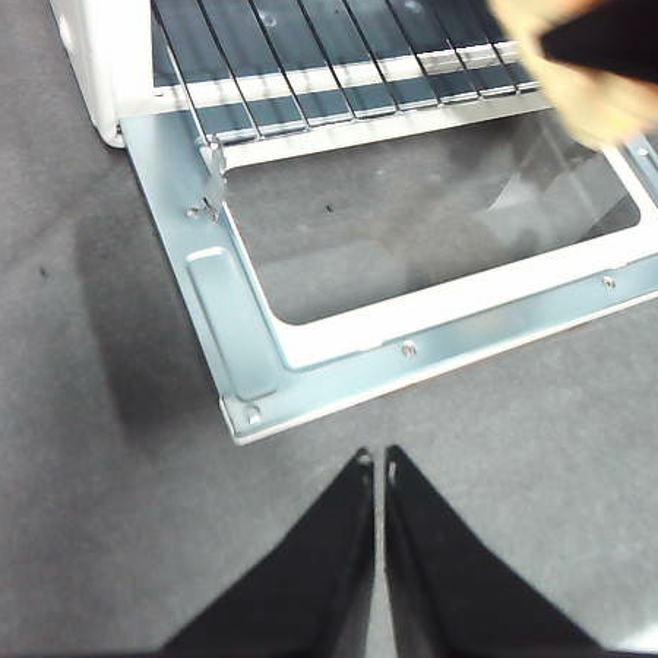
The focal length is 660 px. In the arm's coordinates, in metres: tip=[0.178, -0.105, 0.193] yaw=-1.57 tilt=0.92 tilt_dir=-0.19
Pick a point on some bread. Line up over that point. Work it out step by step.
Bread: pixel (595, 100)
Where the gripper would land: (281, 581)
Error right in the picture ≈ 0.100 m
Error up in the picture ≈ 0.166 m
Picture right, in the arm's axes = (cos(yaw), sin(yaw)) = (cos(-1.57), sin(-1.57)) = (0.001, -1.000)
Picture up, in the arm's axes = (-sin(yaw), cos(yaw)) = (1.000, 0.001)
Move = error right × picture right + error up × picture up = 0.100 × (0.001, -1.000) + 0.166 × (1.000, 0.001) = (0.166, -0.100) m
New position = tip + move = (0.178, -0.105) + (0.166, -0.100) = (0.344, -0.205) m
Length of the move = √(0.166² + (-0.100)²) = 0.194 m
Lined up before the move (within 0.02 m)? 0.194 ≥ 0.02, so no
